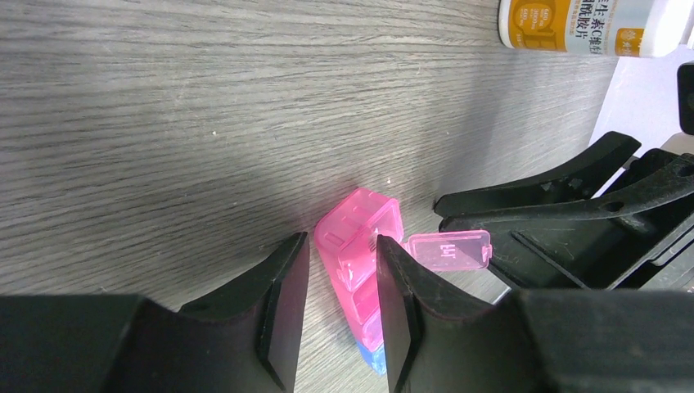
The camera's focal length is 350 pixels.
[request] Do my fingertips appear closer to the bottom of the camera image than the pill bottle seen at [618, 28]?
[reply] yes
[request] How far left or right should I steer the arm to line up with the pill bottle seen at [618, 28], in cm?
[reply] right: 13.7 cm
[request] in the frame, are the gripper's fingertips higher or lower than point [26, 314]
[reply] higher
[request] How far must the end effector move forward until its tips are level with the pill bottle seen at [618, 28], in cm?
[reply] 9.2 cm
